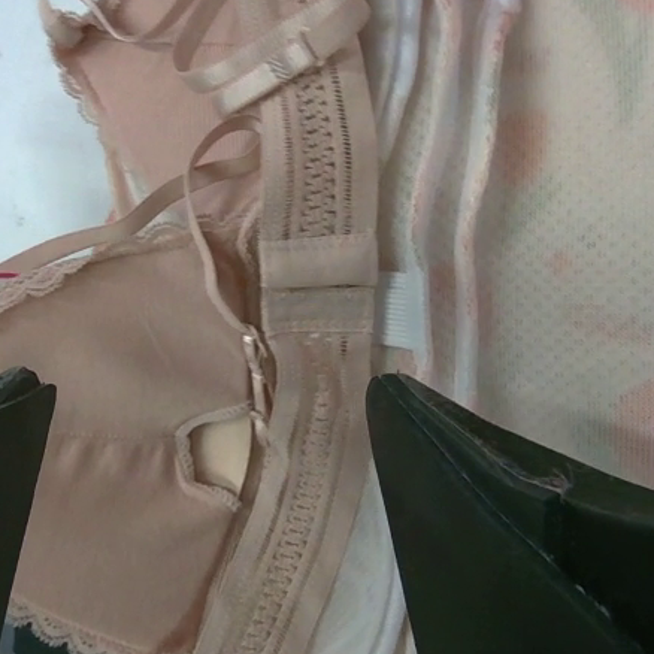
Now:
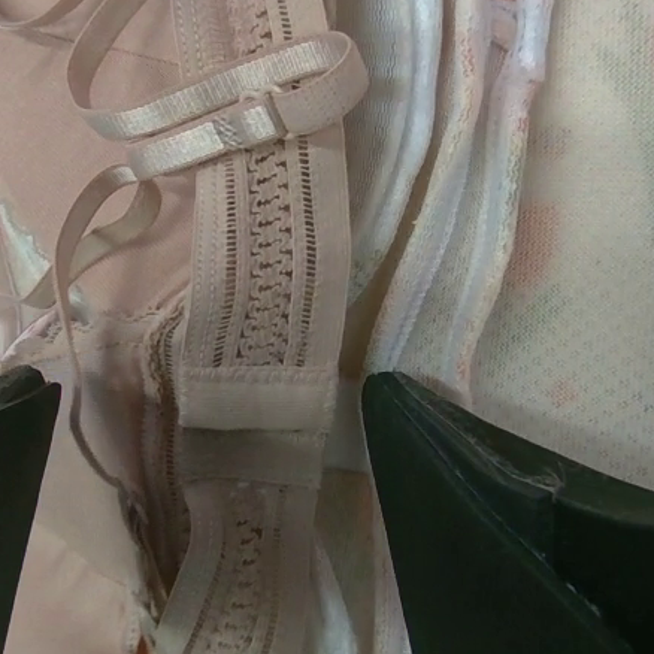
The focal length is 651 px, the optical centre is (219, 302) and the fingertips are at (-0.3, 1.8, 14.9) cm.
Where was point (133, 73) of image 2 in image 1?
[219, 54]
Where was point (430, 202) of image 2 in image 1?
[432, 110]
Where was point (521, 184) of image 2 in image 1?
[501, 90]
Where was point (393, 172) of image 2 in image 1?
[399, 87]
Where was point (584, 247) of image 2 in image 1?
[568, 139]
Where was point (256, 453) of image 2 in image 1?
[321, 308]
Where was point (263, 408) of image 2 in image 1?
[323, 268]
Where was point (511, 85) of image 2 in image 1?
[489, 18]
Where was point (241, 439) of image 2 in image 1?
[308, 298]
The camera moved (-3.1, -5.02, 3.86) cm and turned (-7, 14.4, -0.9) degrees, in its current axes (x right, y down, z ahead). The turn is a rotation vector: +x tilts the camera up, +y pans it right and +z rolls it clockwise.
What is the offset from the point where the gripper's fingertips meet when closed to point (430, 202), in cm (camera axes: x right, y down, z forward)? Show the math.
Same point in image 1: (432, 110)
Lens distortion: small
With the camera's turn undone = (432, 110) rotated by (7, -14.4, 0.9) degrees = (270, 34)
Parallax in y = 34 − 202 = -168 px
Pixels from centre = 34 − 302 = -268 px
Depth = (focal length × move down − pixels from centre × move ahead) ÷ parallax = (651 × (-5.02) − (-268) × 3.86) ÷ (-168) = (-3268.02 − (-1034.48)) ÷ (-168) = -2233.54 ÷ (-168) = 13.3 cm
Right of the camera = (x − centre x) × depth ÷ focal length = (430 − 219) × 13.3 ÷ 651 = 4.3 cm
Down from the camera = (y − centre y) × depth ÷ focal length = (202 − 302) × 13.3 ÷ 651 = -2.0 cm
Offset = (right, down, depth) − fingertips = (4.3, -2.0, 13.3) − (-0.3, 1.8, 14.9) = (4.6, -3.8, -1.6) cm
Between the fingers? no
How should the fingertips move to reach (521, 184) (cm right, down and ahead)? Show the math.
Same point in image 1: (501, 90)
Lens distortion: small
With the camera's turn undone = (501, 90) rotated by (7, -14.4, 0.9) degrees = (334, 20)
Parallax in x = 334 − 521 = -187 px
Pixels from centre = 334 − 219 = 115 px
Depth = (focal length × move right − pixels from centre × move ahead) ÷ parallax = (651 × (-3.1) − 115 × 3.86) ÷ (-187) = (-2018.1 − 443.9) ÷ (-187) = -2462 ÷ (-187) = 13.2 cm
Right of the camera = (x − centre x) × depth ÷ focal length = (521 − 219) × 13.2 ÷ 651 = 6.1 cm
Down from the camera = (y − centre y) × depth ÷ focal length = (184 − 302) × 13.2 ÷ 651 = -2.4 cm
Offset = (right, down, depth) − fingertips = (6.1, -2.4, 13.2) − (-0.3, 1.8, 14.9) = (6.4, -4.2, -1.7) cm
Between the fingers? no
